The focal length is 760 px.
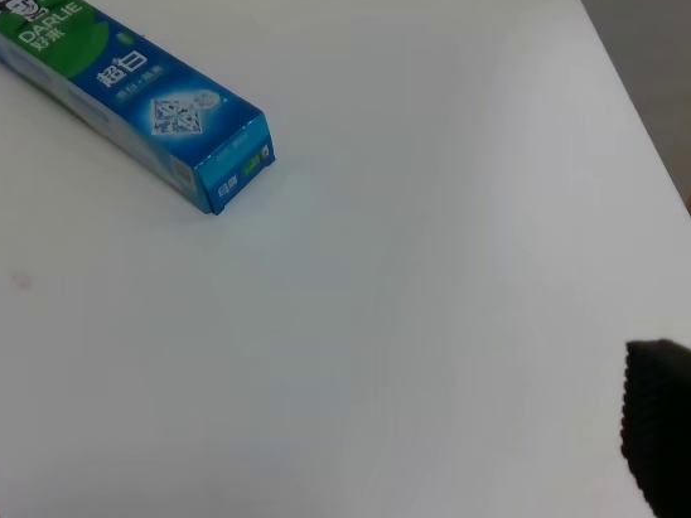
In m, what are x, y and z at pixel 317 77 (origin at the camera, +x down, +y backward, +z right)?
(-0.116, -0.487, -0.018)

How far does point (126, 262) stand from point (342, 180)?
126 mm

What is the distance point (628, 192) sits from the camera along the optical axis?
0.409 metres

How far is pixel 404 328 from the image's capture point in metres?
0.367

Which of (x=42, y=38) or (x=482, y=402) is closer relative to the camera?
(x=482, y=402)

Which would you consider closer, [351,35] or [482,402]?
[482,402]

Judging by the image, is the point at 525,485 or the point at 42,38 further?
the point at 42,38

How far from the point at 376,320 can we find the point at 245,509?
4.23 inches

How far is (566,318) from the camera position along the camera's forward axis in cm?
36.4

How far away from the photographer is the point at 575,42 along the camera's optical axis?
0.489 meters

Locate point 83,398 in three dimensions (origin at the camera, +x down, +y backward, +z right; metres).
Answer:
(0.065, -0.357, -0.122)

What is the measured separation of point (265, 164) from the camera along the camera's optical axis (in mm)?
437

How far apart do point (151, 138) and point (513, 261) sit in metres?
0.201

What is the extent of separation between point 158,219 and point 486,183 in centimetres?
18.3

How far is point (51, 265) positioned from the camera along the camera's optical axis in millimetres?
408

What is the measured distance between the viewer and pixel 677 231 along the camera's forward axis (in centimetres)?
39.0

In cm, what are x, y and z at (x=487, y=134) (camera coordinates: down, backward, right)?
(-7.3, -44.5, 8.3)

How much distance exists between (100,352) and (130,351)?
0.049 ft

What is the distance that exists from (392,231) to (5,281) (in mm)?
206

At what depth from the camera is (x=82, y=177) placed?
1.468 ft

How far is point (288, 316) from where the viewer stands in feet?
1.234
